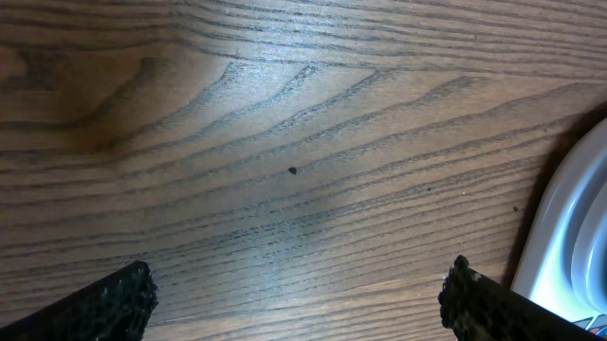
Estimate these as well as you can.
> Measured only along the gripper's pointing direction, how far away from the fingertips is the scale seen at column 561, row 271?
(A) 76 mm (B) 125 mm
A
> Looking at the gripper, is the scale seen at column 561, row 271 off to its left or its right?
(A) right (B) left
A
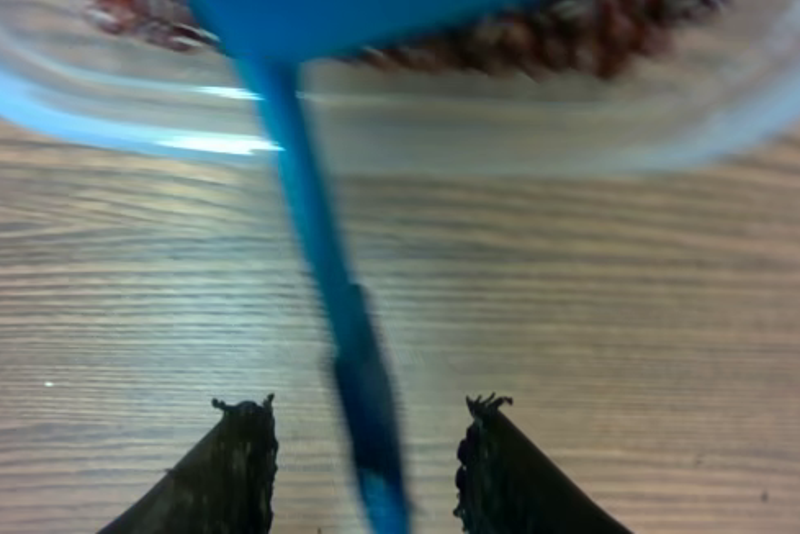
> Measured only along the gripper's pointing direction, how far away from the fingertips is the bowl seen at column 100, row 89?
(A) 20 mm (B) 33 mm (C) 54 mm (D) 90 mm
A
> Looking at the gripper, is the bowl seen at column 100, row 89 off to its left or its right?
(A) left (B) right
A
